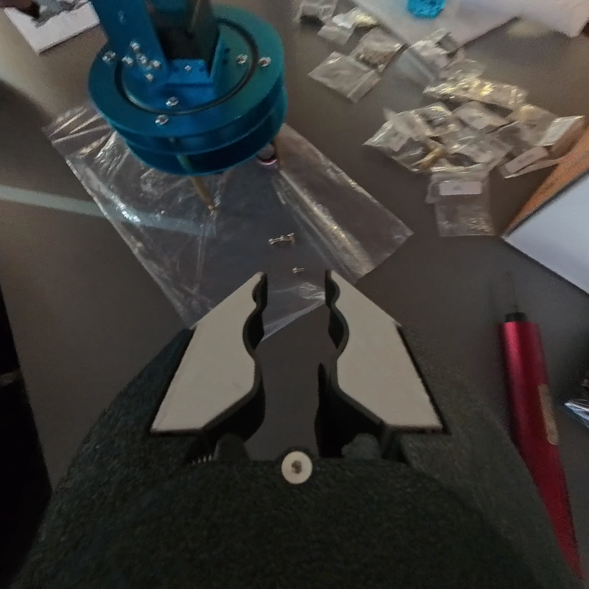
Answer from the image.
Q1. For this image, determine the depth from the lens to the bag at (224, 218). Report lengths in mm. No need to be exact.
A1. approximately 217 millimeters

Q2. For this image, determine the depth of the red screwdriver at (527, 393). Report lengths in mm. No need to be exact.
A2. approximately 146 millimeters

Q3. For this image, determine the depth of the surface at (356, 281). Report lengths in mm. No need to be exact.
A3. approximately 193 millimeters

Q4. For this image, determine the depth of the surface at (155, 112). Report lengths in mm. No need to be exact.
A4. approximately 156 millimeters

